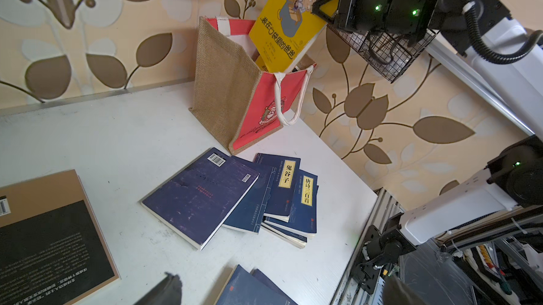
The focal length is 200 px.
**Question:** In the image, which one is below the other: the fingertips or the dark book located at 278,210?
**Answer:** The fingertips.

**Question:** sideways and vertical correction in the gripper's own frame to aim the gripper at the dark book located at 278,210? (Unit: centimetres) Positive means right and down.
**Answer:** -1.0, 20.2

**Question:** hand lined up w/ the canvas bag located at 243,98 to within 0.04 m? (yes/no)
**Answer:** No.

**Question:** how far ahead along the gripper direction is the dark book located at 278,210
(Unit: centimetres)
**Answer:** 32.0

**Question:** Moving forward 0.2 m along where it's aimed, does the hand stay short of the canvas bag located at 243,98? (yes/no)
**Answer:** Yes.

